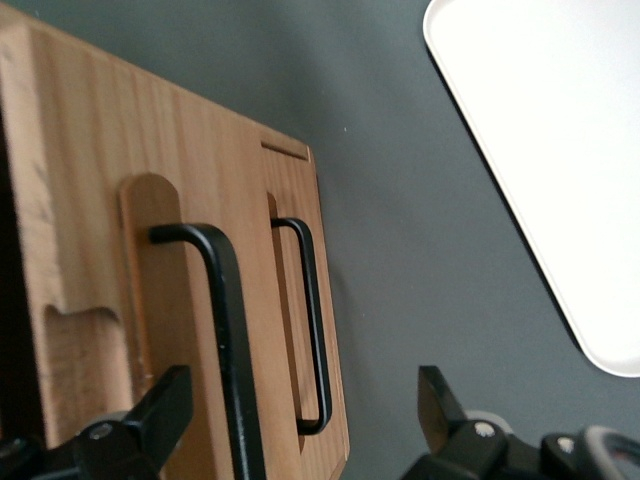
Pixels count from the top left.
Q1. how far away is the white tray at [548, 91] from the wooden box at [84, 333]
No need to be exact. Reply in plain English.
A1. Somewhere around 39 cm.

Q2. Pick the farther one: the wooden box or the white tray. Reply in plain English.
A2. The white tray sits farther back.

